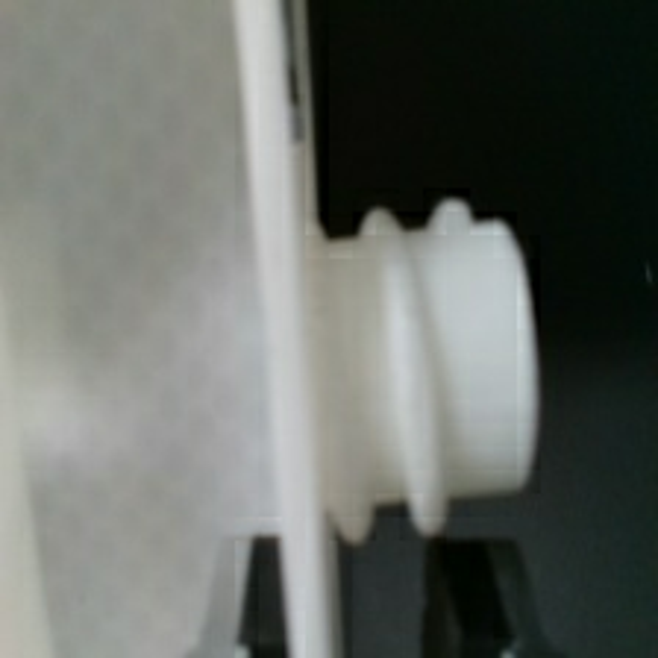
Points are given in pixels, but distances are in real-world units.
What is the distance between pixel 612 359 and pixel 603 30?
0.037 meters

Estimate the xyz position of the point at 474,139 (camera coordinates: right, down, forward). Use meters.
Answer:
(0.027, -0.020, 0.091)

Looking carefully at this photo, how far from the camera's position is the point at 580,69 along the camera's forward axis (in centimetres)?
8.8

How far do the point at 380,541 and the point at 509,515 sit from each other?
2.8 cm

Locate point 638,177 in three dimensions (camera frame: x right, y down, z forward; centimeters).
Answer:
(6.0, -1.6, 9.1)

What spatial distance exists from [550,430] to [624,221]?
0.090ft

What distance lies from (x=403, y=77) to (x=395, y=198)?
0.013m

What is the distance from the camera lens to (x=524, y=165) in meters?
0.091

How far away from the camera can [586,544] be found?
10.1cm

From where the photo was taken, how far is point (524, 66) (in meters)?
0.088

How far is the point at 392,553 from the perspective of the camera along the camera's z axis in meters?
0.101

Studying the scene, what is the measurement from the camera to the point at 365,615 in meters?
0.103

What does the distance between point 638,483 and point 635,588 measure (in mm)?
14

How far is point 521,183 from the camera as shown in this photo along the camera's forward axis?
0.092 m

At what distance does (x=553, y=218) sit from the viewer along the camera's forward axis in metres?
0.092

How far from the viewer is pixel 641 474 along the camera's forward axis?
99mm

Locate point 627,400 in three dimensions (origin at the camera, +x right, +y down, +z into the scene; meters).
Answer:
(0.061, 0.009, 0.097)
